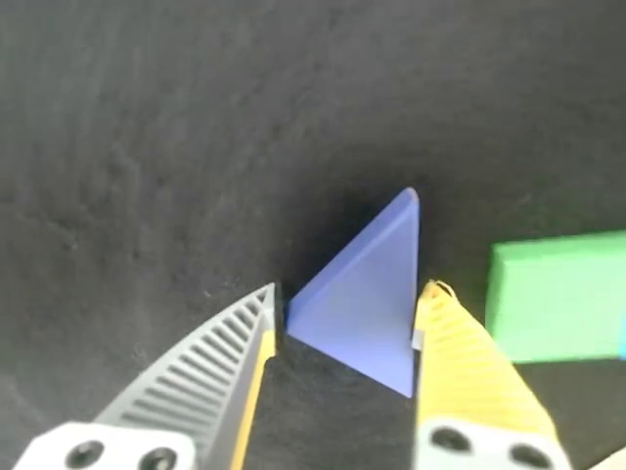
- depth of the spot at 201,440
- 7.7 centimeters
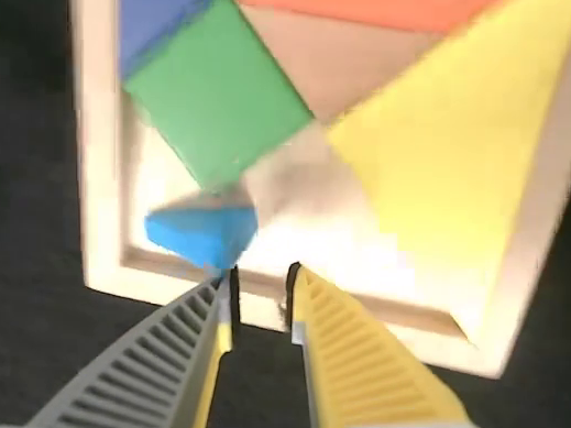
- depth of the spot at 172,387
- 8.7 centimeters
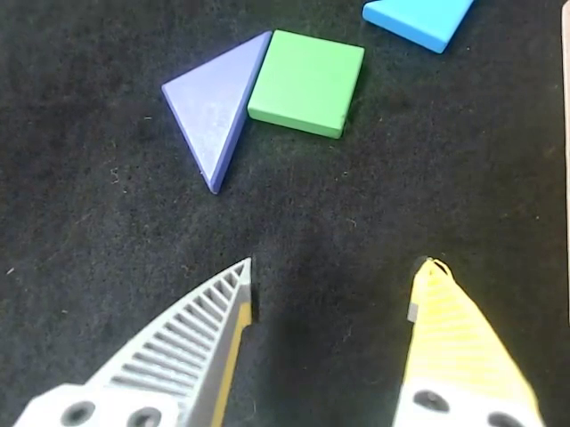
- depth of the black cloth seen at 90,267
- 15.7 centimeters
